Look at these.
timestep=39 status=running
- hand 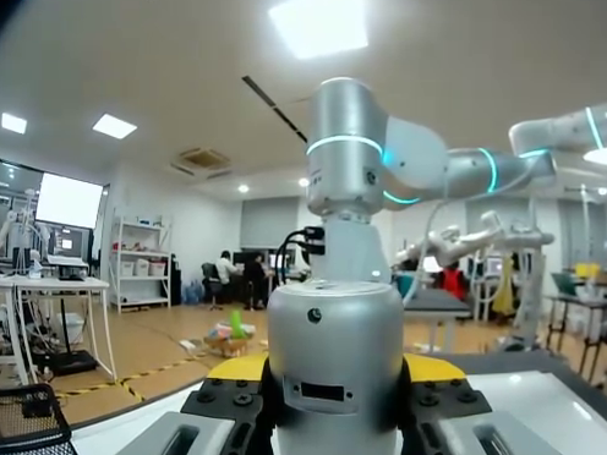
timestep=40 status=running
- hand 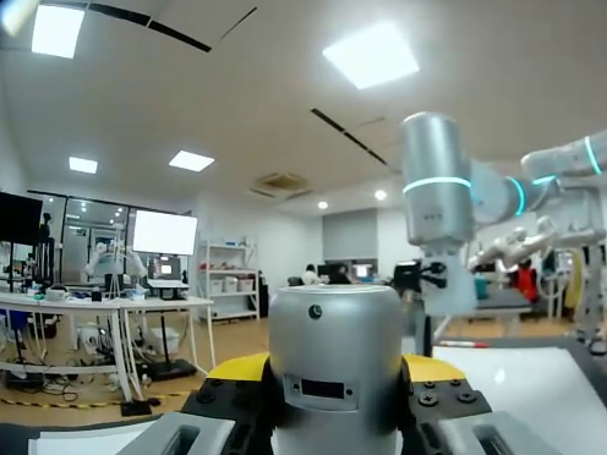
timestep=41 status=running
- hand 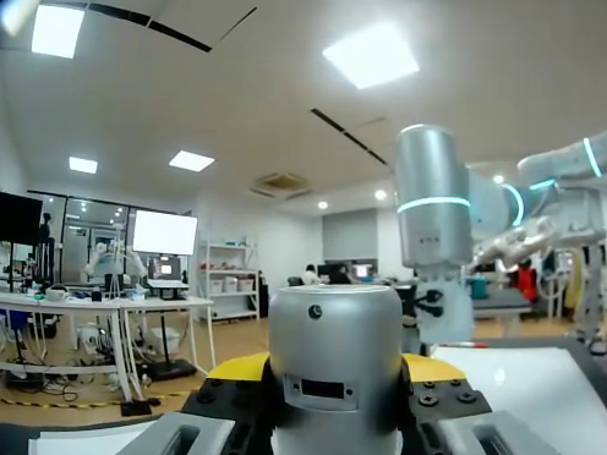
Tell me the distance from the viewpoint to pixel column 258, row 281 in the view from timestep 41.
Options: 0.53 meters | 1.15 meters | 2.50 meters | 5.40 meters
5.40 meters
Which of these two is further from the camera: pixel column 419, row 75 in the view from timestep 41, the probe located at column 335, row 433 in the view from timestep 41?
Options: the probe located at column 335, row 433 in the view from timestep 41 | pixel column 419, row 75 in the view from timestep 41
pixel column 419, row 75 in the view from timestep 41
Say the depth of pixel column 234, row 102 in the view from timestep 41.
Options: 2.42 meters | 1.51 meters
2.42 meters
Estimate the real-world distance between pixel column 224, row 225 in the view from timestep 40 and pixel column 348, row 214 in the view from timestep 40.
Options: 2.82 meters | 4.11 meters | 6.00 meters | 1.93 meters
2.82 meters
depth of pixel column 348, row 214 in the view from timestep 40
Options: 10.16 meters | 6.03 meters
6.03 meters
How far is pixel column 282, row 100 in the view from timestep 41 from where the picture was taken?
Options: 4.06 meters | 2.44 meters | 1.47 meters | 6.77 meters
2.44 meters
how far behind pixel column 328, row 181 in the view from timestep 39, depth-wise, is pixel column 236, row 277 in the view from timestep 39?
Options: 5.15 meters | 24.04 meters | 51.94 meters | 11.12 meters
5.15 meters
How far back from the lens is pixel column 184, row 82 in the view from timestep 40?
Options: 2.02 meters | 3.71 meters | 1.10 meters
2.02 meters
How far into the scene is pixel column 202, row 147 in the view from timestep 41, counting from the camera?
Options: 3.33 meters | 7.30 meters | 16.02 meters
3.33 meters
